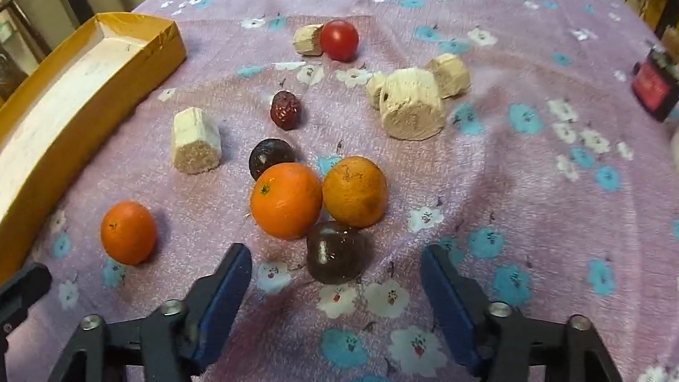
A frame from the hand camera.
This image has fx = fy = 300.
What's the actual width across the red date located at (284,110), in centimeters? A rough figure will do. Maybe 2 centimeters.
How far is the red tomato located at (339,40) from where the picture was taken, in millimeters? Approximately 198 millimeters.
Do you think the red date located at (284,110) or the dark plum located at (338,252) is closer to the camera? Closer: the dark plum
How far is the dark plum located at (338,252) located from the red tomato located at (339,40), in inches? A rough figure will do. Close to 6 inches.
